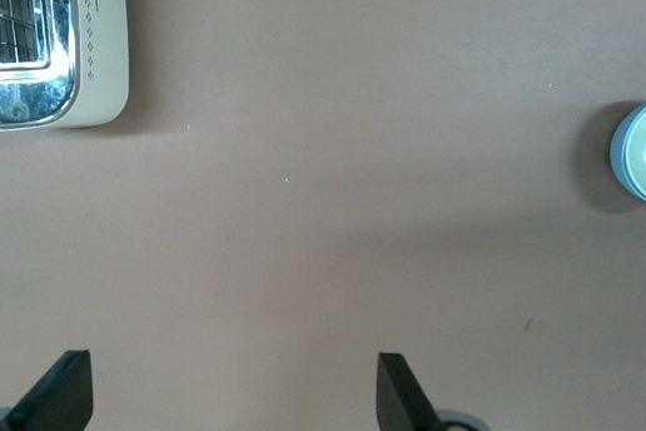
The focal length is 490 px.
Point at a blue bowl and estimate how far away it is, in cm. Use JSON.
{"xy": [637, 137], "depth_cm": 53.5}
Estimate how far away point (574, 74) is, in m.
0.584
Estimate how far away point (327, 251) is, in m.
0.624
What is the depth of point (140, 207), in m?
0.621
